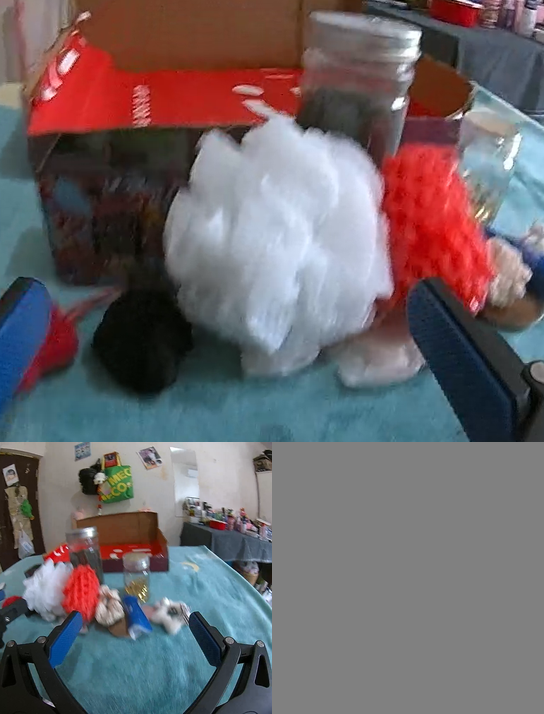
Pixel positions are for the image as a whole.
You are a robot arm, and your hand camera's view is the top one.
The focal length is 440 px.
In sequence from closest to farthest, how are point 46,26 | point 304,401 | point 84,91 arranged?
point 304,401, point 84,91, point 46,26

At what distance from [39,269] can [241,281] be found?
0.432 feet

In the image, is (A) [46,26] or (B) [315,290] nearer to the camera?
(B) [315,290]

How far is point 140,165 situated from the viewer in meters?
0.179

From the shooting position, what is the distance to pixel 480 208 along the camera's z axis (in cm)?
25.2

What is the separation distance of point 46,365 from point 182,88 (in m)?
0.366

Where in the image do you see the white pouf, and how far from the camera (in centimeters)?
(276,232), 14.4 centimeters

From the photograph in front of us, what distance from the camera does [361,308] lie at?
15.2cm

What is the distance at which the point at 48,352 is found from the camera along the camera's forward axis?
14.9cm

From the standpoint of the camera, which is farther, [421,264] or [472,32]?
[472,32]

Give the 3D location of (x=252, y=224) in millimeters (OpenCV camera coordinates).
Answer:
(-7, 1, 144)

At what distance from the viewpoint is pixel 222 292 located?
0.144 m

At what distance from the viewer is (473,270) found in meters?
0.164

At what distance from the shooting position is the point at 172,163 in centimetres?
18.3

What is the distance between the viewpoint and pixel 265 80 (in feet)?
1.646

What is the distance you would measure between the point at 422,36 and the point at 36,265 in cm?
99.8

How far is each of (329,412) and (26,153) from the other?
0.293 m

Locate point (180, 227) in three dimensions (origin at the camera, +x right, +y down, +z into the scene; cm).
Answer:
(-3.2, 0.3, 15.2)
